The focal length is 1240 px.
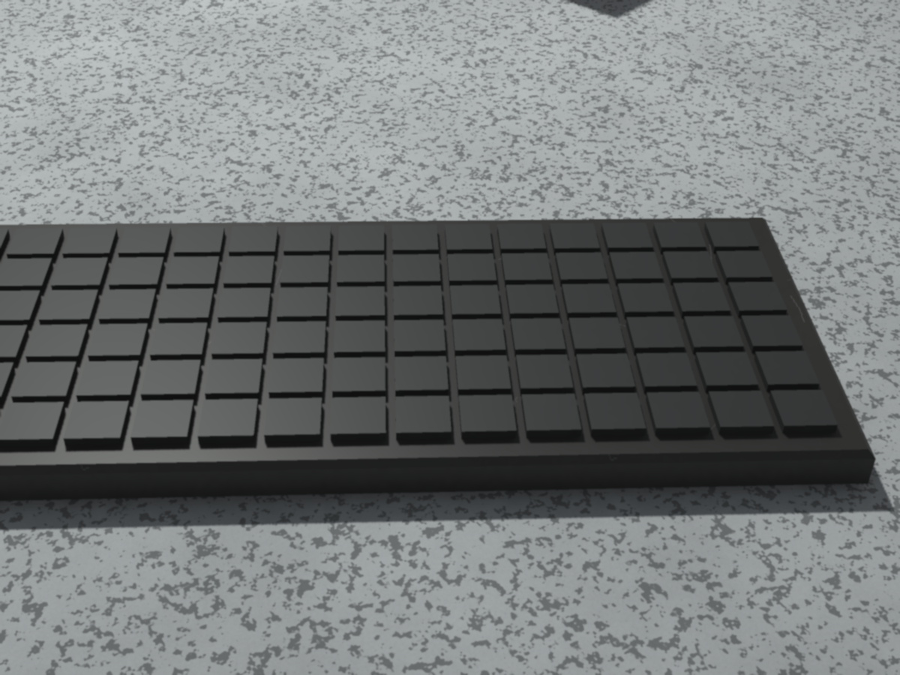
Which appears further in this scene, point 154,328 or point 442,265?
point 442,265

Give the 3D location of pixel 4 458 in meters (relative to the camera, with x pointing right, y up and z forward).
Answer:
(-0.126, -0.034, 0.352)

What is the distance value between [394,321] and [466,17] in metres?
0.28

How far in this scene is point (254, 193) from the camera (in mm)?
494

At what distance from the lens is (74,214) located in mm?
480

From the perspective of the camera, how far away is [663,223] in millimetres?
451

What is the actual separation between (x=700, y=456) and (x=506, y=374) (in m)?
0.06

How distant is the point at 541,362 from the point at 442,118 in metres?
0.20

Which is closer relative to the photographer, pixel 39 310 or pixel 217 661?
pixel 217 661

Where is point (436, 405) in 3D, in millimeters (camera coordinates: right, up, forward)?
(-4, -20, 369)

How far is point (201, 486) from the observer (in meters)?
0.35

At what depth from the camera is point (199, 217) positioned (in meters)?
0.48

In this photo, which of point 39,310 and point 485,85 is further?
point 485,85

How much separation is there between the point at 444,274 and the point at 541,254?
0.115 feet

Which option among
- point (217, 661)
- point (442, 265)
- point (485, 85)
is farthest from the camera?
point (485, 85)

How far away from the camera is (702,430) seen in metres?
0.36

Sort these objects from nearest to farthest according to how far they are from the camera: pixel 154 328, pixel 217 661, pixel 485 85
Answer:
1. pixel 217 661
2. pixel 154 328
3. pixel 485 85

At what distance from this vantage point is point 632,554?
34.6 centimetres

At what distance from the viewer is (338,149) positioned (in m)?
0.52

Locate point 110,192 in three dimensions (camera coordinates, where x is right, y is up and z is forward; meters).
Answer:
(-0.135, 0.058, 0.493)

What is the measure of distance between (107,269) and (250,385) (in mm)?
86

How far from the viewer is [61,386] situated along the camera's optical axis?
1.221 feet

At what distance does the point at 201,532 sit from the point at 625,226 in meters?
0.19
